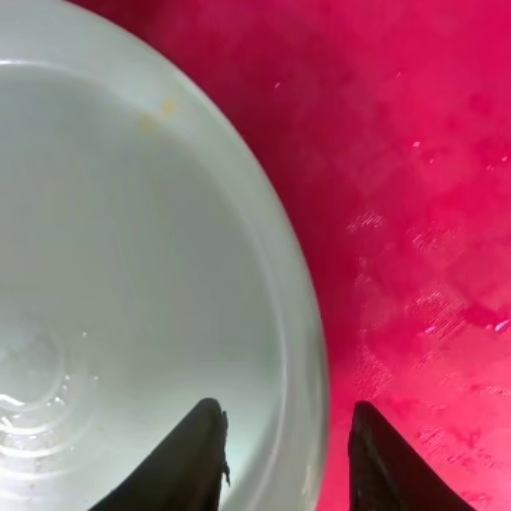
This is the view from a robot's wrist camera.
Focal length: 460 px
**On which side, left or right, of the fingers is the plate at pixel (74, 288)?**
Left.

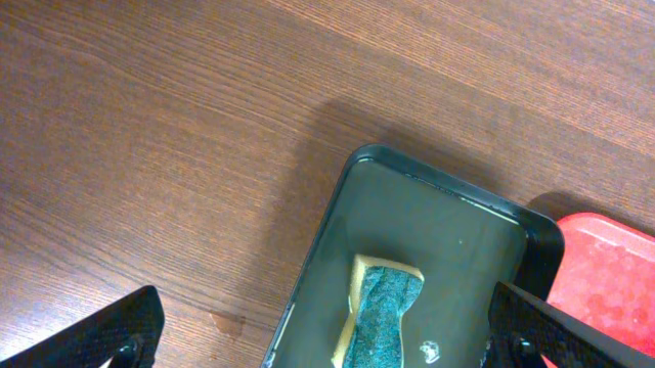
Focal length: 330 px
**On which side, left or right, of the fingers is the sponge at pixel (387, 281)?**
Right.

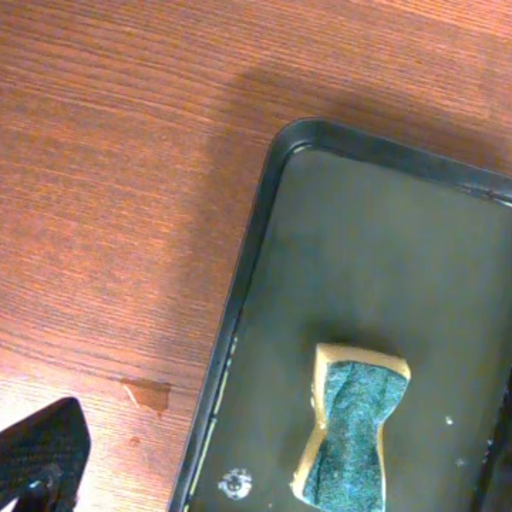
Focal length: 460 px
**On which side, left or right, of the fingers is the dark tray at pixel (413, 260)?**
Right.

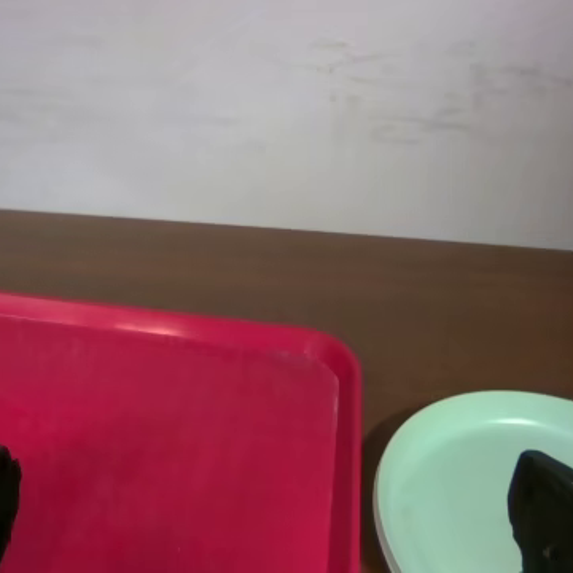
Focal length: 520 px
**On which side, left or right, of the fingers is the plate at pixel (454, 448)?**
Right.

